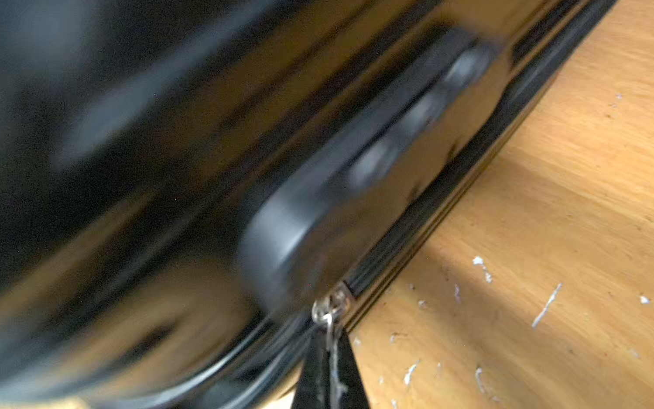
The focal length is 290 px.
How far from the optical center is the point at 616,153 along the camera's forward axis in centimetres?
21.8

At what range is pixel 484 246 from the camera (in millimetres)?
206

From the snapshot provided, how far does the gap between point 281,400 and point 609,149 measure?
0.908 ft

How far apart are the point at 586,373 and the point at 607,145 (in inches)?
5.90

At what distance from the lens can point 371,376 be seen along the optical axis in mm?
185

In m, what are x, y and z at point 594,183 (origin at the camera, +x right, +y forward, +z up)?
(0.185, 0.212, 0.015)

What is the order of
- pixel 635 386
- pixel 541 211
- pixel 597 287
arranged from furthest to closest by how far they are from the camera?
pixel 541 211 > pixel 597 287 > pixel 635 386

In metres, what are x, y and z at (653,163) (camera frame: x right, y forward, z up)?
(0.224, 0.211, 0.028)

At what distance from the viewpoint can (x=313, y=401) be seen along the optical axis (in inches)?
2.84

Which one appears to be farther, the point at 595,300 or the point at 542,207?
the point at 542,207

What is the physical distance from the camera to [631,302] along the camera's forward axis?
18.0 centimetres

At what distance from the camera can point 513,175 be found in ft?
0.731

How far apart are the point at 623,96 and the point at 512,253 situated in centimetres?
16.0

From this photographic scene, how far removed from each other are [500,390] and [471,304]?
0.042 metres

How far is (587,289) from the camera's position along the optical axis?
18.6 centimetres

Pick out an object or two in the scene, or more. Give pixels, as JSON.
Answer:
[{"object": "suitcase", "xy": [100, 101]}]

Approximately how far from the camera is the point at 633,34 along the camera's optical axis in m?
0.259

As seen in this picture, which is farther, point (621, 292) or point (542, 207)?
point (542, 207)
